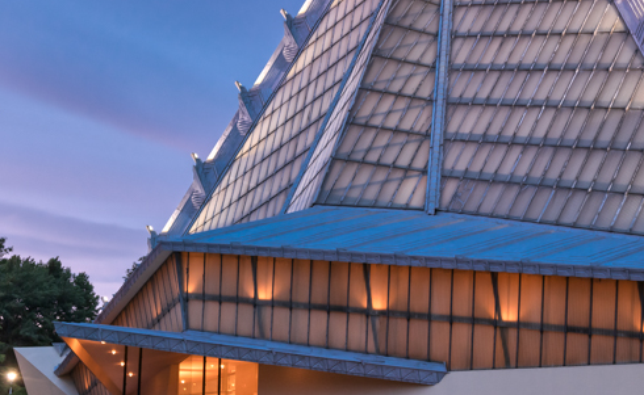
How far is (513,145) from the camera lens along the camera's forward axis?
3843 cm

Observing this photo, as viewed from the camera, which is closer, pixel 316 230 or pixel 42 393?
pixel 316 230

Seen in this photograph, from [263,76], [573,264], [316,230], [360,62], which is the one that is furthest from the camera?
[263,76]

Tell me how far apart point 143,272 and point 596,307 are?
1741 cm

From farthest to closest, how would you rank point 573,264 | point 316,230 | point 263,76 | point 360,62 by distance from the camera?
1. point 263,76
2. point 360,62
3. point 316,230
4. point 573,264

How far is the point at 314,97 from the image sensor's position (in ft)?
158

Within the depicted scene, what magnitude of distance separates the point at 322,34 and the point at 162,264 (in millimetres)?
20753

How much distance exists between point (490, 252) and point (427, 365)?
152 inches

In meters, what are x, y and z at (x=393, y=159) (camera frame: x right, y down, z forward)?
(2.82, -1.50, 40.73)

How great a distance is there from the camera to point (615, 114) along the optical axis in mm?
36318

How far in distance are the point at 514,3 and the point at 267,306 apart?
698 inches

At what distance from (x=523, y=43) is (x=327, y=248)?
48.6ft

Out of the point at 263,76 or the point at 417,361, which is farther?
the point at 263,76

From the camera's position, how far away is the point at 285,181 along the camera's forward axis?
43856 mm

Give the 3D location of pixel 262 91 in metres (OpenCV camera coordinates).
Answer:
(-3.28, -5.86, 57.09)

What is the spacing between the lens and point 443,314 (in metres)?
31.8

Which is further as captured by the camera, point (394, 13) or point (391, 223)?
point (394, 13)

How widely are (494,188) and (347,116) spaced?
7.57 meters

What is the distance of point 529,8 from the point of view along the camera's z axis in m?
42.9

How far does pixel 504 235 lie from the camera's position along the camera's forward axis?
111ft

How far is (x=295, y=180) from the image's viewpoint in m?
42.8

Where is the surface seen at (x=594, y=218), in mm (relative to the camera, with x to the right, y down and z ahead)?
(8954, 686, 34072)

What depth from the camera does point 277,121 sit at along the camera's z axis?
51.7m
